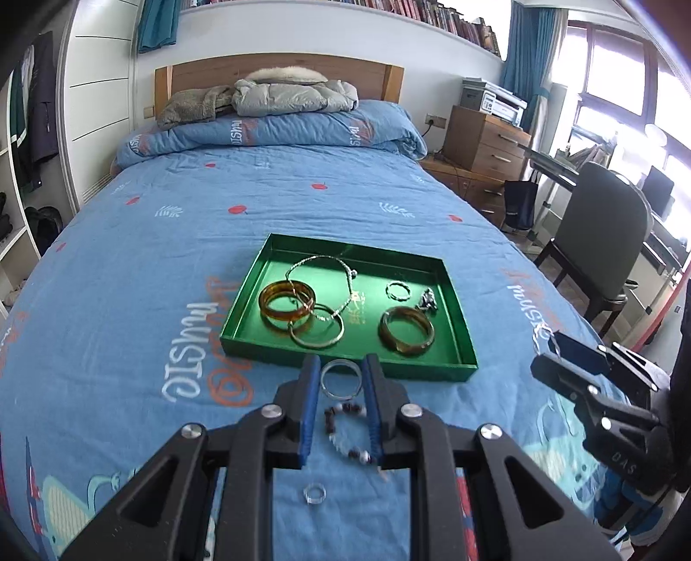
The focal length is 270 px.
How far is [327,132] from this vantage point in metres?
1.061

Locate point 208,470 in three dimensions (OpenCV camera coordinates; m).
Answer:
(-0.042, 0.057, 0.062)

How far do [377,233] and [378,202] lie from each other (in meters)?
0.169

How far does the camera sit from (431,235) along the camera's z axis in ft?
1.888

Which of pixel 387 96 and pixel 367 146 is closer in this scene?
pixel 367 146

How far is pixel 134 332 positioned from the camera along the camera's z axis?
10.96 inches

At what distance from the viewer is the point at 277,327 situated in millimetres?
326

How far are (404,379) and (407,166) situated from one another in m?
1.022

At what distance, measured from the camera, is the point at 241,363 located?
0.279 meters

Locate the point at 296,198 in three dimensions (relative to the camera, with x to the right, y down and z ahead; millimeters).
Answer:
(-112, -228, 621)

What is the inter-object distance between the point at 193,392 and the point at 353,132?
1224 millimetres

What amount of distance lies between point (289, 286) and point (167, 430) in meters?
0.244

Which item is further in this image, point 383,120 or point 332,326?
point 383,120

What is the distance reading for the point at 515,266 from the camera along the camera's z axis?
0.537 m

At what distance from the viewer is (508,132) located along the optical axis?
50.32 inches

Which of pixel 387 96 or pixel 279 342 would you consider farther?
pixel 387 96

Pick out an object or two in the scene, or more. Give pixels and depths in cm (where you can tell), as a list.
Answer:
- thin silver ring bangle (341, 379)
- bead bracelet (348, 432)
- bedspread (130, 267): 36.8 cm
- small clear ring (314, 493)

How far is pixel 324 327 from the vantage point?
1.098 ft
